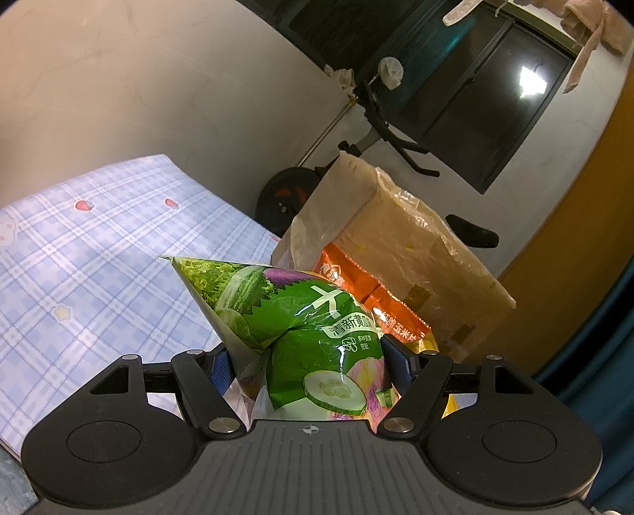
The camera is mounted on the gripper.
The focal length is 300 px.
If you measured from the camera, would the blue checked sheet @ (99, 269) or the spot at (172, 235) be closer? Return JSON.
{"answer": "blue checked sheet @ (99, 269)"}
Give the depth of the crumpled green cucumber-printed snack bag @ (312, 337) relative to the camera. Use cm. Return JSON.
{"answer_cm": 10.5}
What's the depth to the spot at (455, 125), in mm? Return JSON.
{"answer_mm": 1414}
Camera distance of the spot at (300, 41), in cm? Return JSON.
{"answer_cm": 118.2}
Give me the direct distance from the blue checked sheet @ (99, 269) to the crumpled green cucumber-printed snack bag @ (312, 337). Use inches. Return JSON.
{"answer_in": 10.3}
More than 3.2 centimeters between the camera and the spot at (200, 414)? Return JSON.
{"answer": true}
